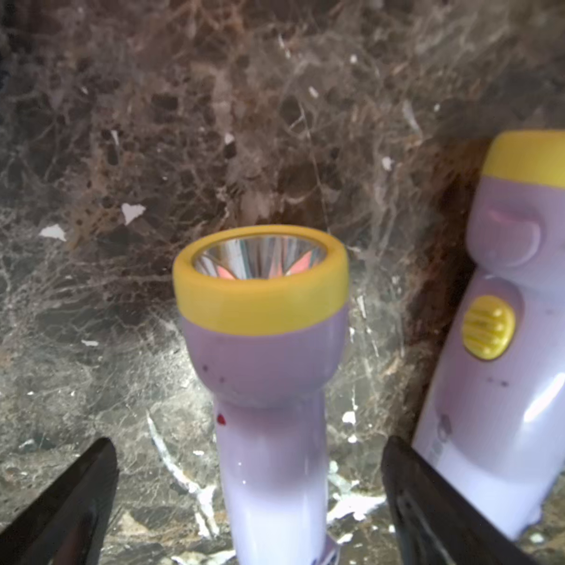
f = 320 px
Going by the hand-eye camera, the hand must shift toward the flashlight located at column 286, row 332 up.
